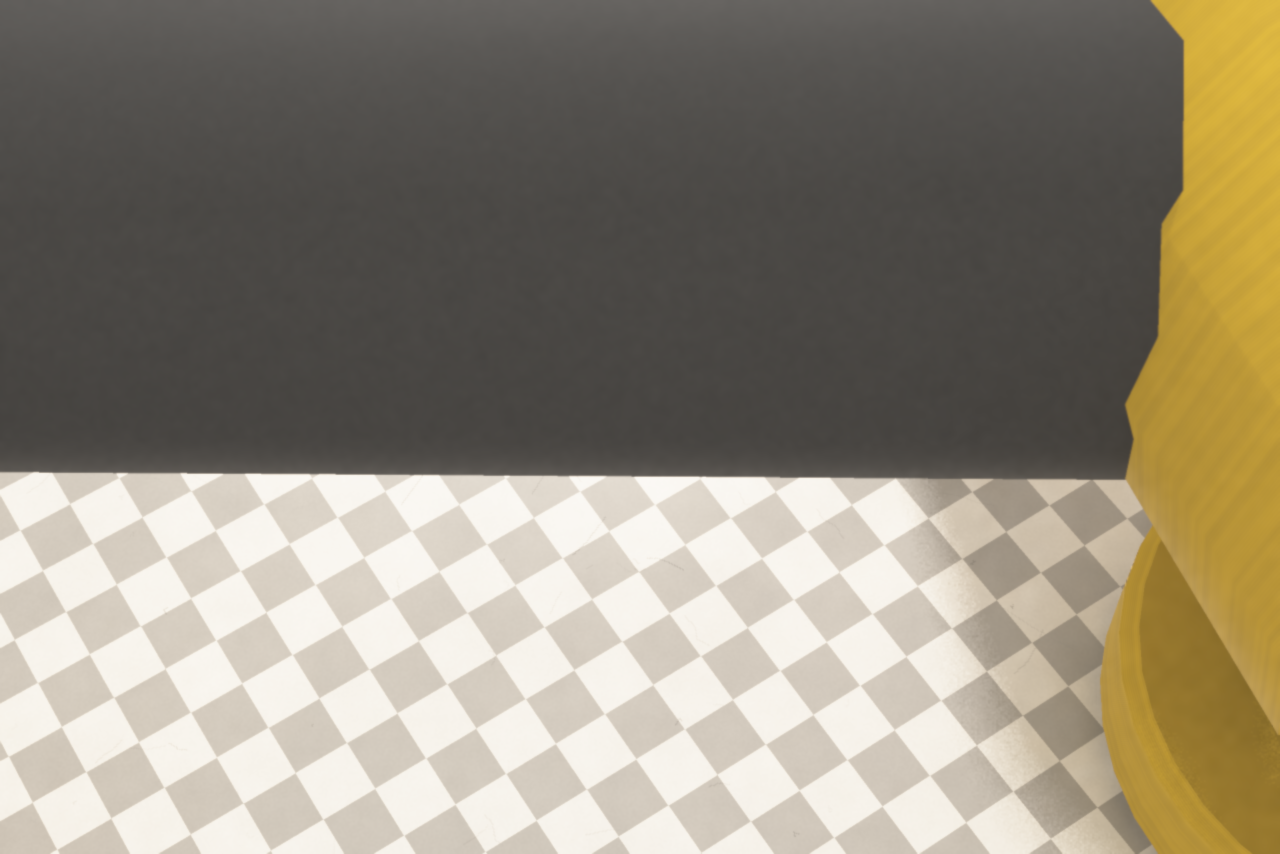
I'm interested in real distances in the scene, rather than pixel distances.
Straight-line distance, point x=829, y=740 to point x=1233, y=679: 4 inches.
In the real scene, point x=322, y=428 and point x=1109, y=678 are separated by 11 inches, point to point.
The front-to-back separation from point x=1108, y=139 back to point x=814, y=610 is 11 inches.
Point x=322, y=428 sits 11 inches from the camera.
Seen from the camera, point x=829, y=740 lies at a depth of 20 inches.
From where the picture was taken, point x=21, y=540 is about 22 inches away.
